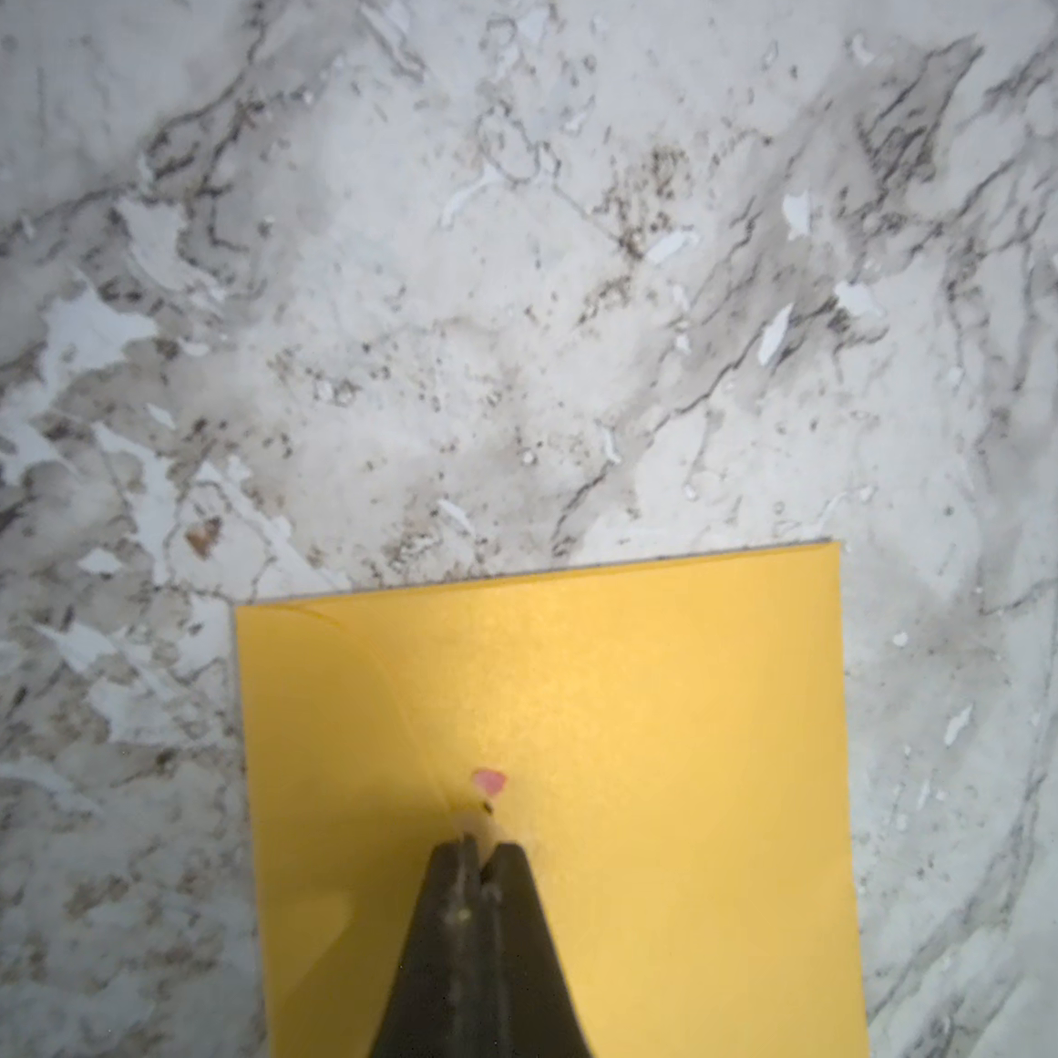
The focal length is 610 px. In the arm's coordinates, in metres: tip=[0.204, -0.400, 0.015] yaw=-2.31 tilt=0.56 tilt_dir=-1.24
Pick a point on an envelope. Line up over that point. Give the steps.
Envelope: pixel (547, 723)
Going straight down, the gripper lands at: (459, 857)
Gap right in the image ≈ 0.015 m
Gap up in the image ≈ 0.019 m
Image right, in the arm's axes = (cos(yaw), sin(yaw)) = (cos(-2.31), sin(-2.31)) = (-0.674, -0.739)
Image up, in the arm's axes = (-sin(yaw), cos(yaw)) = (0.739, -0.674)
Move = gap right × image right + gap up × image up = 0.015 × (-0.674, -0.739) + 0.019 × (0.739, -0.674) = (0.004, -0.024) m
New position = tip + move = (0.204, -0.400) + (0.004, -0.024) = (0.208, -0.424) m
Distance to move = √(0.004² + (-0.024)²) = 0.024 m
Lined up already (within 0.02 m)? 0.024 ≥ 0.02, so no
